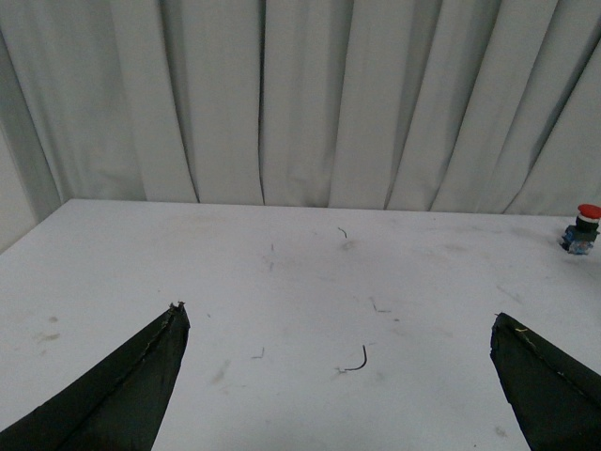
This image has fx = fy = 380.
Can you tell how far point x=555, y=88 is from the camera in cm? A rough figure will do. 56 centimetres
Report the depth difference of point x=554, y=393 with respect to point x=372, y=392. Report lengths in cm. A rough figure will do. -30 centimetres
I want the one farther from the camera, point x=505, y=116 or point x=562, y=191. Point x=562, y=191
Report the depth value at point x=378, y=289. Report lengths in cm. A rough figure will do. 51 centimetres
